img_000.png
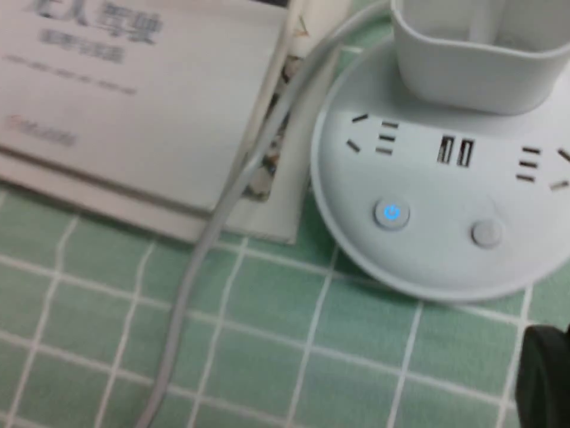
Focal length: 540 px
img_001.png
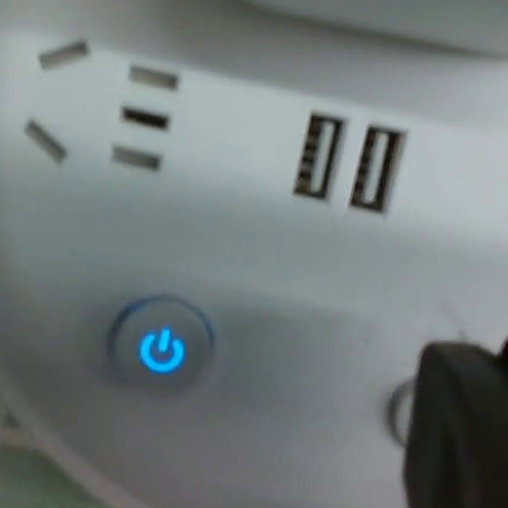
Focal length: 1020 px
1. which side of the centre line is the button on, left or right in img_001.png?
left
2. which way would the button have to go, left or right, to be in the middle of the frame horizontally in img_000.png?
left
